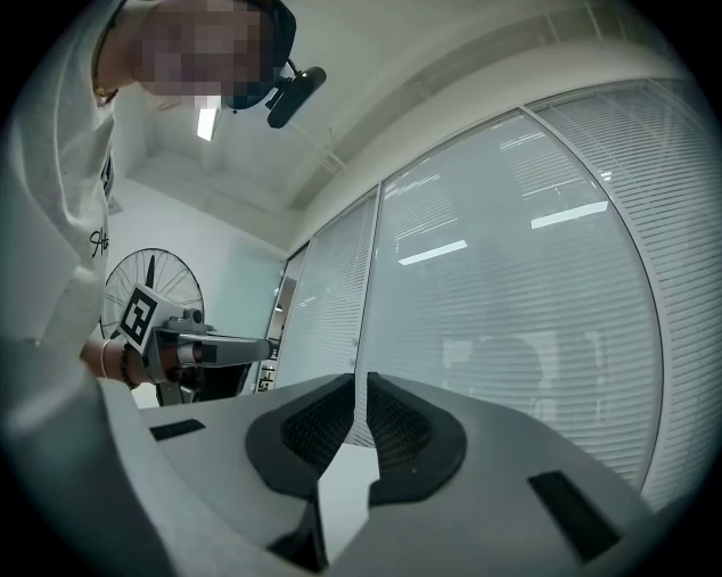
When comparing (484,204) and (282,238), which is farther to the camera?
(282,238)

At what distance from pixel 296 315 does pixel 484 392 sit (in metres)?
1.453

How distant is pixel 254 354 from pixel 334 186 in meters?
2.419

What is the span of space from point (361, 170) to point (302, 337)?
5.634 feet

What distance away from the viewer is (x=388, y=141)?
139.0cm

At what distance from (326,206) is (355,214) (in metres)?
0.808

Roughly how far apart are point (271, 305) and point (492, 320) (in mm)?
2508

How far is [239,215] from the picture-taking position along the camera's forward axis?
2.212 metres

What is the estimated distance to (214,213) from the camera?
196.4cm

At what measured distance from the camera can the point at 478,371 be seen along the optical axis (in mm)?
423

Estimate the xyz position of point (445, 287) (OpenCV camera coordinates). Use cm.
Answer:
(31.4, -0.4, 59.8)

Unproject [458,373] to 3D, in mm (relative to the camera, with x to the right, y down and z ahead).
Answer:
(305, 269, 466)

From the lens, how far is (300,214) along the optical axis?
2905mm

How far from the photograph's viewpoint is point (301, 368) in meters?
1.137

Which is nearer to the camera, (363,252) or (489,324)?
(489,324)

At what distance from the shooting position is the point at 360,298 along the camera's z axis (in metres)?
0.931

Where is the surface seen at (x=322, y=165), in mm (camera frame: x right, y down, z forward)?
(-512, -1650, 1991)

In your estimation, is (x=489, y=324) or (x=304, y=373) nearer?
(x=489, y=324)

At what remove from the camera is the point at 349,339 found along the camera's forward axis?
0.881 metres

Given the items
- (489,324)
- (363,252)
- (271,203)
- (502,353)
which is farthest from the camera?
(271,203)

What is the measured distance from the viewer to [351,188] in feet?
5.204

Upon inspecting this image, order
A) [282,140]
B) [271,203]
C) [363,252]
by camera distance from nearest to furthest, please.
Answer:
[363,252]
[282,140]
[271,203]

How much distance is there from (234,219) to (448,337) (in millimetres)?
2994
